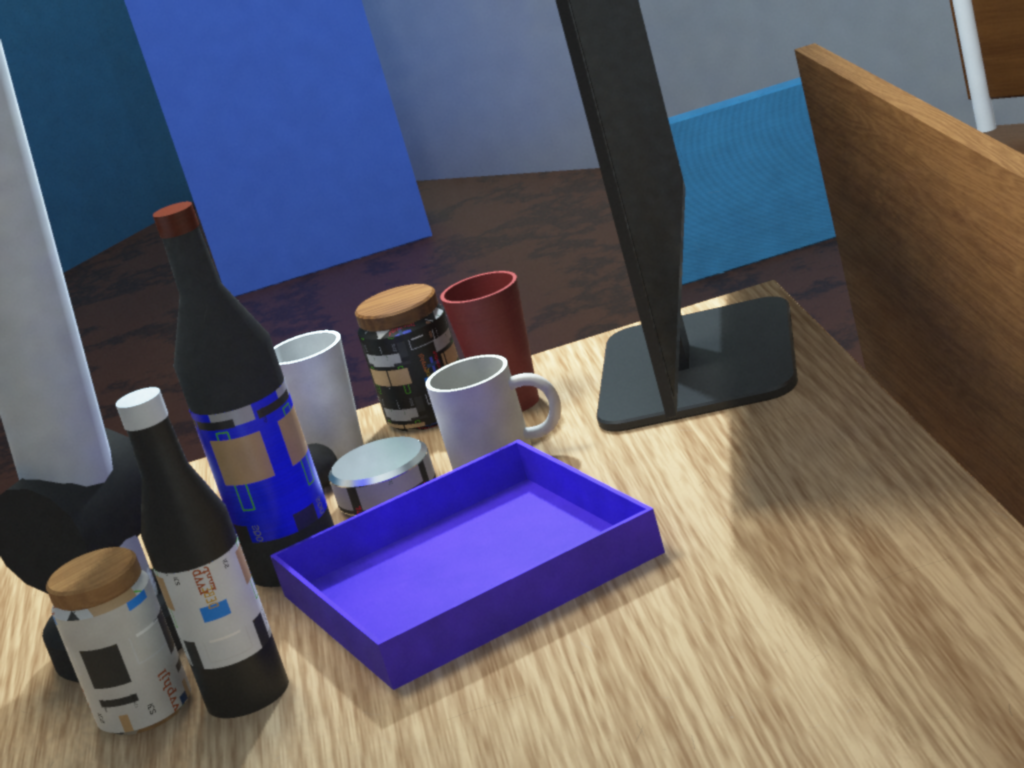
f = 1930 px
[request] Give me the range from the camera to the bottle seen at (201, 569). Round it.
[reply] About 1.3 m.
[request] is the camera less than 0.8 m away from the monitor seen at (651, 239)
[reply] Nope.
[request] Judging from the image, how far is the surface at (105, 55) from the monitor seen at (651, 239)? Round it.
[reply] About 4.5 m.
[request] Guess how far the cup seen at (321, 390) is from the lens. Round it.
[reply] About 1.7 m.
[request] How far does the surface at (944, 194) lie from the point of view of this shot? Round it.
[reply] About 1.5 m.
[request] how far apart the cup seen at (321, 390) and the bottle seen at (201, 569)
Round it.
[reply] About 0.4 m.
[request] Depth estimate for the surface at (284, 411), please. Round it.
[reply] About 1.5 m.
